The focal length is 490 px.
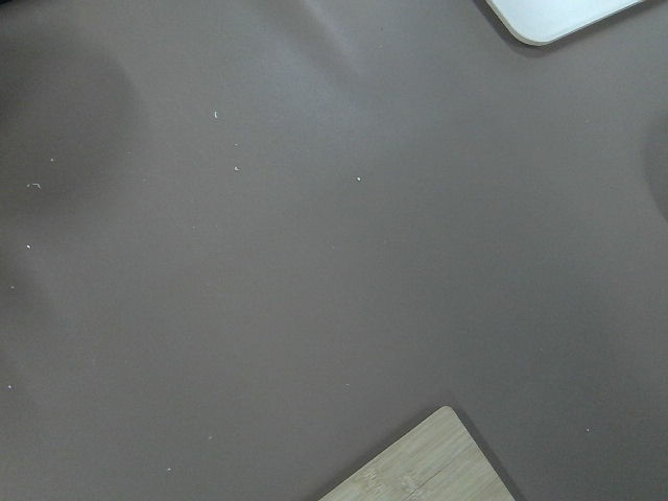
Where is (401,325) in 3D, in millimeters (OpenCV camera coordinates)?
(58, 62, 421)

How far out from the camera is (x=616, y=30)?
22.47 inches

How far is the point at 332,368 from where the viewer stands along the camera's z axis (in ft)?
1.314

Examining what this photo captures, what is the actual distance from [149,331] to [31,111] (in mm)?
231

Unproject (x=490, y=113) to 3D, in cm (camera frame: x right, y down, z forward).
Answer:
(16.2, -14.6, 50.6)

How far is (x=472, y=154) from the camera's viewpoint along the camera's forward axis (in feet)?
1.595

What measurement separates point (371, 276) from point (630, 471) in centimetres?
27.4

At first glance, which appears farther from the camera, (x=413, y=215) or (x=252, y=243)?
(x=413, y=215)

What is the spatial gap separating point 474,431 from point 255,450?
0.179m

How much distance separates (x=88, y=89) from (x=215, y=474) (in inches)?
14.05

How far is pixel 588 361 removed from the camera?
43.5 centimetres

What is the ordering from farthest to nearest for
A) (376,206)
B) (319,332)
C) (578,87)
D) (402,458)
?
(578,87)
(376,206)
(319,332)
(402,458)

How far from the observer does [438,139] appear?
1.596 ft

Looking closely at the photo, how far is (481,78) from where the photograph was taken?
0.518 m

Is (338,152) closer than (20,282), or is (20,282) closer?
(20,282)

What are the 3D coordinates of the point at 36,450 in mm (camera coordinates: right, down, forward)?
(-218, 144, 352)

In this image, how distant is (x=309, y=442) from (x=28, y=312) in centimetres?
24.3

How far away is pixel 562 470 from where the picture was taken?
0.401 m

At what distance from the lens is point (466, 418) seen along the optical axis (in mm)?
404

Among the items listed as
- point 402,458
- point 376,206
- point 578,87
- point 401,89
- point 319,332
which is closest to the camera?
point 402,458

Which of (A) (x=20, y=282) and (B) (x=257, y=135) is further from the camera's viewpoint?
(B) (x=257, y=135)

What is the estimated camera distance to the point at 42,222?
15.90 inches

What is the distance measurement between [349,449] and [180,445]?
0.425 ft
